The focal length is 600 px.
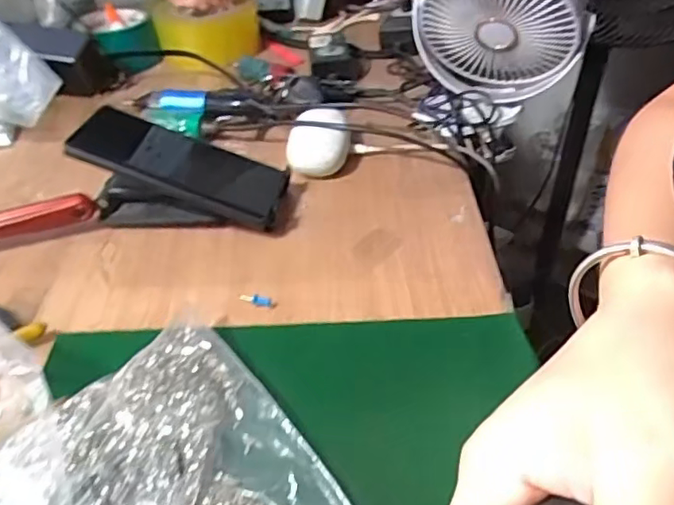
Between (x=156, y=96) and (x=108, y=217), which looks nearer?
(x=108, y=217)

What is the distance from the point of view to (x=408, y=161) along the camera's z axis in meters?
0.56

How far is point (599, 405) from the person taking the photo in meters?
0.15

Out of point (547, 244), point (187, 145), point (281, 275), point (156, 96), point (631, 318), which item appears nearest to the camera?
point (631, 318)

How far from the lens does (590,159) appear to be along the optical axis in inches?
51.12

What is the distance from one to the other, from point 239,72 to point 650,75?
0.87 meters

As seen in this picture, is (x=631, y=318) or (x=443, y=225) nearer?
(x=631, y=318)

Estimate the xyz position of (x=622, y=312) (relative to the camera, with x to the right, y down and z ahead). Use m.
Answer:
(0.086, 0.018, 0.180)

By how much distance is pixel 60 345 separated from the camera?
1.354 ft

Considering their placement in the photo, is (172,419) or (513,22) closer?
(172,419)

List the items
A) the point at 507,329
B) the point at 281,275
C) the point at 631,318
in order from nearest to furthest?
1. the point at 631,318
2. the point at 507,329
3. the point at 281,275

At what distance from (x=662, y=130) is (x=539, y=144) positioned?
45.02 inches

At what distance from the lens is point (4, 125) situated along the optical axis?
609 mm

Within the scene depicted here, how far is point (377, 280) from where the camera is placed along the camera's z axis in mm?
438

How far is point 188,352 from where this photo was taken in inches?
14.85

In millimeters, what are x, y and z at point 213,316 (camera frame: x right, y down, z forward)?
(-86, 45, 420)

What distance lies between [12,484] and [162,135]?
0.30 m

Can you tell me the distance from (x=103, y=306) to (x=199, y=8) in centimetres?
45.0

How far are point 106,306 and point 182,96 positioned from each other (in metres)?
0.28

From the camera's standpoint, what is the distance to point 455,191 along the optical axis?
522mm

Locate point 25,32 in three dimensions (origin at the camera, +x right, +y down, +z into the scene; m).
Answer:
(-0.373, -0.264, 0.721)

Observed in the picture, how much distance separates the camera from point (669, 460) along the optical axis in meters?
0.14

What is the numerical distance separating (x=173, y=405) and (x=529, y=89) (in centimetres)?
45.1
